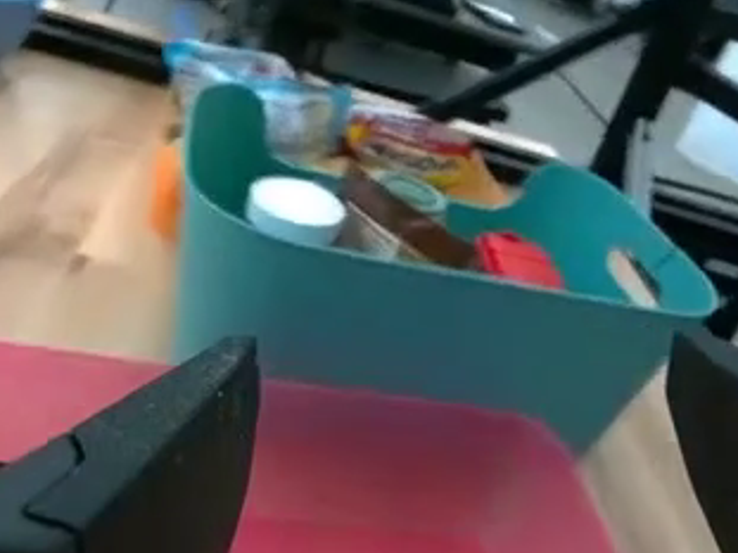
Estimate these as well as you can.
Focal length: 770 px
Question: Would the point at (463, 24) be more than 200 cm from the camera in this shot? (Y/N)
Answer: N

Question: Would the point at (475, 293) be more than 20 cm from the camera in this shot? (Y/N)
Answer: Y

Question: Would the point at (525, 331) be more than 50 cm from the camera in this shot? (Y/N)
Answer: N

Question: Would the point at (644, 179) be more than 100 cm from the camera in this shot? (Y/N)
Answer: N

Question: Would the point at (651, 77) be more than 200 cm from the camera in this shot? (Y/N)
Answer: N

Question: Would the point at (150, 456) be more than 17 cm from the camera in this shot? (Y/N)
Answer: N

